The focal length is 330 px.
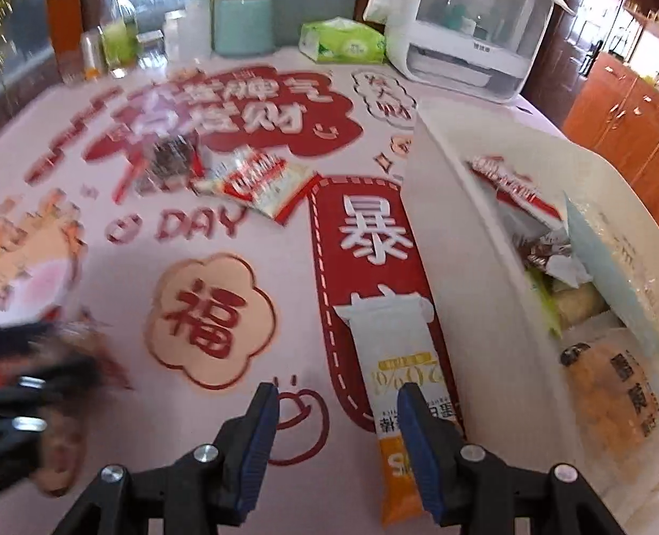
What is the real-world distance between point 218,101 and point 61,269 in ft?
0.918

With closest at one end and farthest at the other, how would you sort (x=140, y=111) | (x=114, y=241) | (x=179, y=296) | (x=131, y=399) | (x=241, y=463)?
(x=241, y=463) → (x=131, y=399) → (x=179, y=296) → (x=114, y=241) → (x=140, y=111)

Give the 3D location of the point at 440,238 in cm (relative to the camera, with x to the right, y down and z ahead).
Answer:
(6.7, -1.8, 18.9)

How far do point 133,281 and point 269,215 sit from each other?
0.107m

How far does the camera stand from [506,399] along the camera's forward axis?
4.60 inches

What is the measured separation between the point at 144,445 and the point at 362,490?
0.387ft

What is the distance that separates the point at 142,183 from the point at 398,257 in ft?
0.749

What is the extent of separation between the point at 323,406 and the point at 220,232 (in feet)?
0.462

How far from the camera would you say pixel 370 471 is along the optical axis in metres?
0.143

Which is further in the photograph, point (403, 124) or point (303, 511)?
point (403, 124)

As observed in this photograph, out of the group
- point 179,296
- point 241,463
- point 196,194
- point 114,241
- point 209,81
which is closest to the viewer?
point 241,463

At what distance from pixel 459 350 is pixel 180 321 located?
163 millimetres

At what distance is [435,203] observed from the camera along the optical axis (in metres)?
0.194

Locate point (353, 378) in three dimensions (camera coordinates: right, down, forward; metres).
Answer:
(0.013, 0.062, 0.174)

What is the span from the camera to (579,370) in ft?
0.426

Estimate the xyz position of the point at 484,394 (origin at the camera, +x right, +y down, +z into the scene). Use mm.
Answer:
(75, 60, 136)

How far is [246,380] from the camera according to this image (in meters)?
0.166

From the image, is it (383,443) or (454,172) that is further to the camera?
(454,172)

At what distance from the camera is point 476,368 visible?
0.145 m

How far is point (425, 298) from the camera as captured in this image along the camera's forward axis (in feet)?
0.698

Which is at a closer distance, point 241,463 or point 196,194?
point 241,463

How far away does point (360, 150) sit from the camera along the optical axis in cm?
31.4

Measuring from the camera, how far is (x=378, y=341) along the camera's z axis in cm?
17.1
